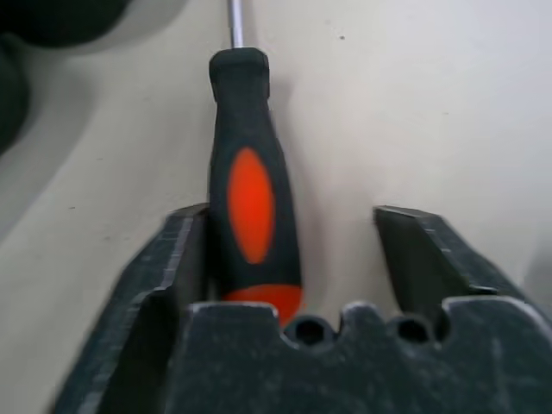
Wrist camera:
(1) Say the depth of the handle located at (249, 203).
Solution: 9.2cm
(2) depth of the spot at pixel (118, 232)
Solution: 10.9cm
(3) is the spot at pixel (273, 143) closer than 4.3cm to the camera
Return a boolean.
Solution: false
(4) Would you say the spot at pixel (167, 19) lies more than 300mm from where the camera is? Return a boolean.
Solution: false
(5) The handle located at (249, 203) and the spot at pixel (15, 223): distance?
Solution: 8.2cm
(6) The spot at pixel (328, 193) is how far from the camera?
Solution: 11.2cm
